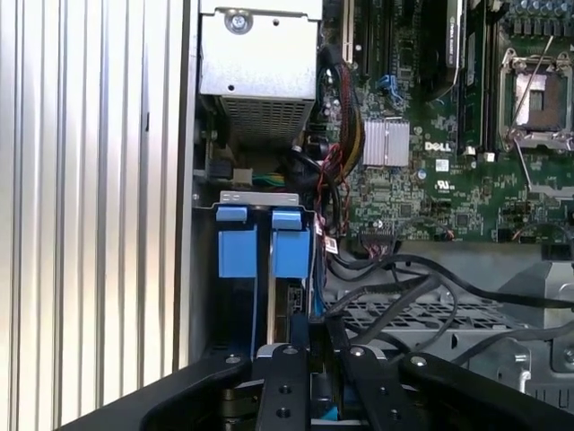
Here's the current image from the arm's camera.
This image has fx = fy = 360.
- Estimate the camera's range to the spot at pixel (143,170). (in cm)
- 34.5 cm
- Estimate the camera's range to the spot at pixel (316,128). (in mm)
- 330 mm
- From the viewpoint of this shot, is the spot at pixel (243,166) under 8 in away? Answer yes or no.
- no
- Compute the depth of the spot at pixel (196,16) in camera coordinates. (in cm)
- 18.3 cm
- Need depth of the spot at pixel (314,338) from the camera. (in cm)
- 14.3 cm
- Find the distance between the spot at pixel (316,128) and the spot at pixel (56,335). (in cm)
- 31.5 cm
